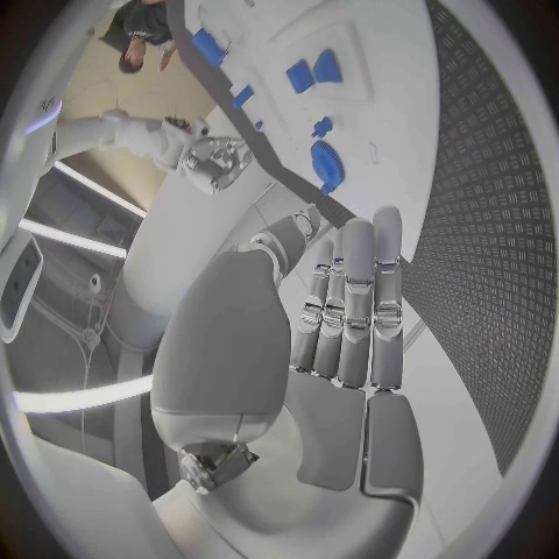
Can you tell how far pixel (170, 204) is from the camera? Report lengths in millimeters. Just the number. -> 986
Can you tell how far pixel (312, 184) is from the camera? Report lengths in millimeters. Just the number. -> 324
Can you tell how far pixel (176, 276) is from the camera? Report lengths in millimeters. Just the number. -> 1358
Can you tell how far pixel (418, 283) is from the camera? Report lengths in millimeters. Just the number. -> 191
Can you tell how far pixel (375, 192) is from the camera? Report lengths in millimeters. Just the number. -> 157
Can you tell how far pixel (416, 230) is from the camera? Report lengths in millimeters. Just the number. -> 129
